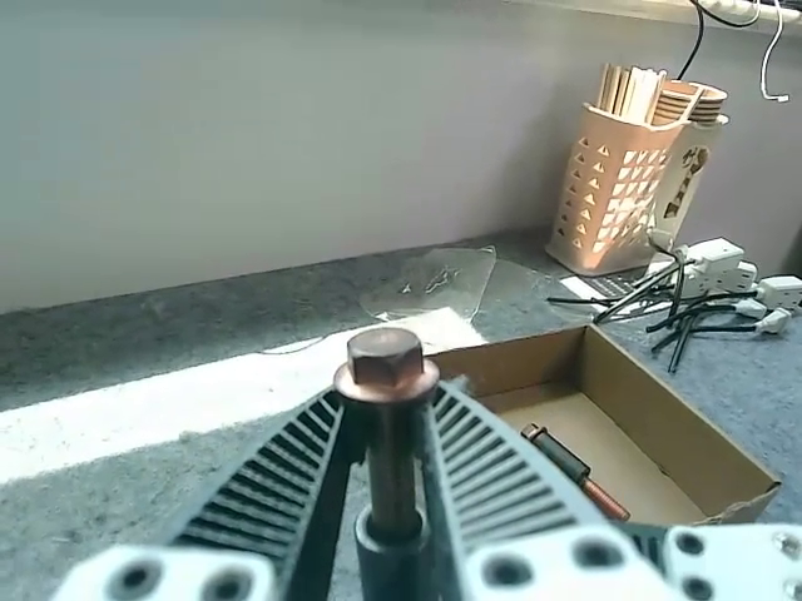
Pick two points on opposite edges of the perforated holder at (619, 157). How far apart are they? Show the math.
True size ≈ 15.2 cm
Edge pixels: (593, 274), (632, 124)
Size in the image = √((632 - 593)² + (274 - 124)²) = 155 px
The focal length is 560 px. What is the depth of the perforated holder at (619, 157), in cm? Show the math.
Depth = focal length × true size / size in the image = 560 × 15.2 / 155 = 54.9 cm
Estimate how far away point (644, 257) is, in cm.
62.0
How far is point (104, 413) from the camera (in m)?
0.34
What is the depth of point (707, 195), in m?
0.77
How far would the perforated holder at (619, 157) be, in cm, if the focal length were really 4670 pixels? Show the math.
Depth = focal length × true size / size in the image = 4670 × 15.2 / 155 = 458.0 cm
